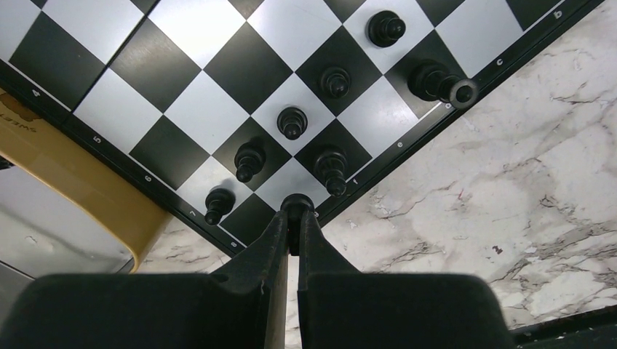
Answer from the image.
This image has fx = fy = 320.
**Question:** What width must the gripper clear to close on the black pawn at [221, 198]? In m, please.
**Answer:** 0.014 m

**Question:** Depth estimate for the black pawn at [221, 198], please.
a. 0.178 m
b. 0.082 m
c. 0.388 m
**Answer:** a

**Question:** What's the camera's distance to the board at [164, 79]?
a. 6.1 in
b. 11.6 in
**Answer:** a

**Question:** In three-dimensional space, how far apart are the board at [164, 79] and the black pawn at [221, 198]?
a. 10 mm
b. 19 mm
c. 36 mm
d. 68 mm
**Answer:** d

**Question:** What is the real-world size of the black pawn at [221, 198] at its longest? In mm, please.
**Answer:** 21 mm

